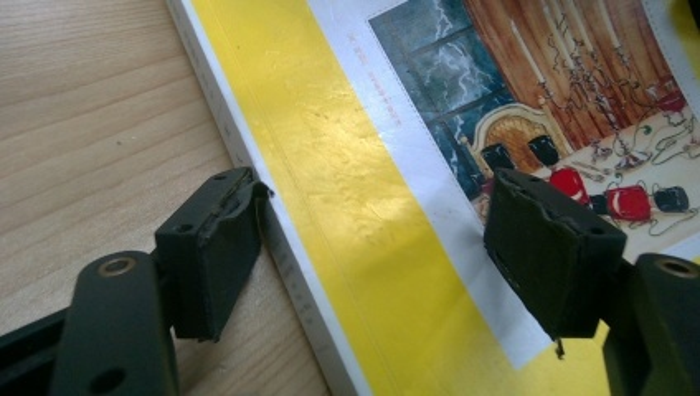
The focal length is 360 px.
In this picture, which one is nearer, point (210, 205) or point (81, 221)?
point (210, 205)

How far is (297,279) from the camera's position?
0.273 feet

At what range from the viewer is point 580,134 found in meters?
0.129

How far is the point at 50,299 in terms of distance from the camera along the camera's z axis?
8.4 cm

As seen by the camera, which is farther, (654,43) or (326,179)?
(654,43)

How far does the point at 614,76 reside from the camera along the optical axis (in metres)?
0.135

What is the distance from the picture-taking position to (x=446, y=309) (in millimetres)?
89

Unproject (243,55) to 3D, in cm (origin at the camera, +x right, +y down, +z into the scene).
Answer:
(-3.2, -4.3, 10.8)

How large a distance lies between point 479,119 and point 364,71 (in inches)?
1.63

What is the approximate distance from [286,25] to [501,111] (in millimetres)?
78

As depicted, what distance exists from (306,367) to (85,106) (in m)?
0.104

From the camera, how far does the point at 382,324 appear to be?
0.269 ft

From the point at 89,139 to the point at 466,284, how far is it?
0.381 feet

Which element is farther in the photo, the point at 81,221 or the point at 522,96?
the point at 522,96

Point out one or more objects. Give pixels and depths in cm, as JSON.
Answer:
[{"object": "yellow book", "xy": [364, 205], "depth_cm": 9.4}]

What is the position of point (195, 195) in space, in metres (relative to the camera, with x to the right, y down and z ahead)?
(-0.034, -0.001, 0.078)

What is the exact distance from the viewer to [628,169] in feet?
0.416

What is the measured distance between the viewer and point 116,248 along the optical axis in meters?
0.094
